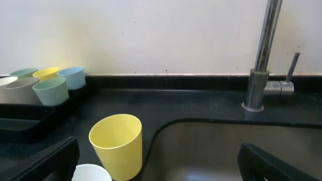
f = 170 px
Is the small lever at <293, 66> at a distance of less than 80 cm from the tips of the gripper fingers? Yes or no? Yes
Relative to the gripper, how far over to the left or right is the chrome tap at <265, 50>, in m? Right: 0.211 m
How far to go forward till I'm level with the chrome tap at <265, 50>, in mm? 268 mm
